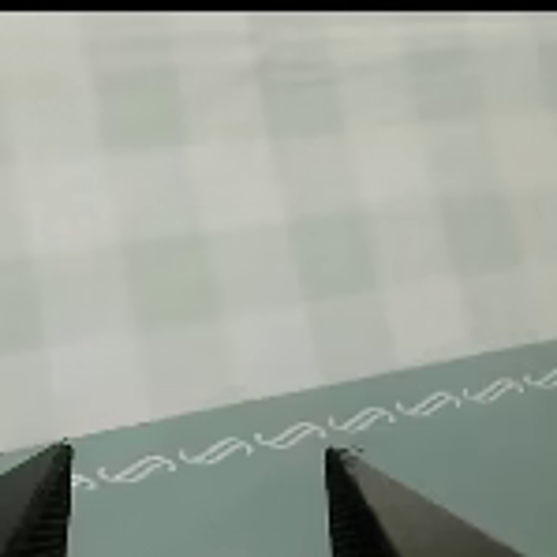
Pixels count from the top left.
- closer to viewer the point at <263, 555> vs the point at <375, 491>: The point at <375, 491>
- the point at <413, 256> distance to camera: 17.2 inches
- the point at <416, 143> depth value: 17.7 inches
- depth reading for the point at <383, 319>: 16.7 inches
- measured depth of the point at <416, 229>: 17.3 inches
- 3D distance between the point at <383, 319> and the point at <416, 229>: 1.9 inches
